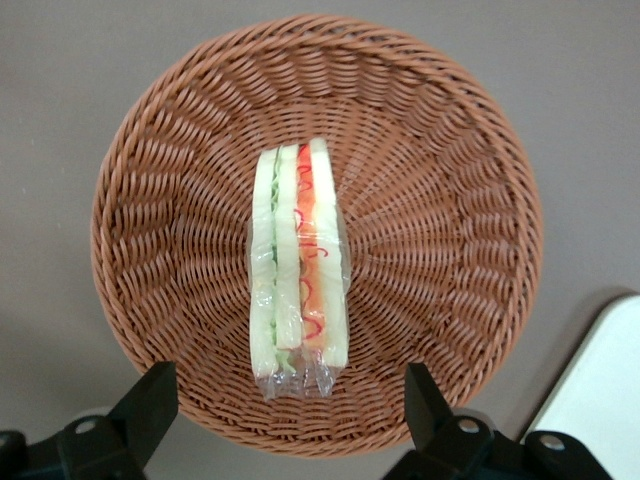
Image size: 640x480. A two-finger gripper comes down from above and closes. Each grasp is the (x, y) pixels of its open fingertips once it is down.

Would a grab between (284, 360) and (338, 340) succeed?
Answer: No

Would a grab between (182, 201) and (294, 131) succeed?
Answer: No

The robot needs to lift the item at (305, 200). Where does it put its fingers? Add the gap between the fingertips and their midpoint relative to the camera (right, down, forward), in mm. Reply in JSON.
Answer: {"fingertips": [[218, 258], [369, 221]], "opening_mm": 88, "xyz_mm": [-17, -3, 219]}

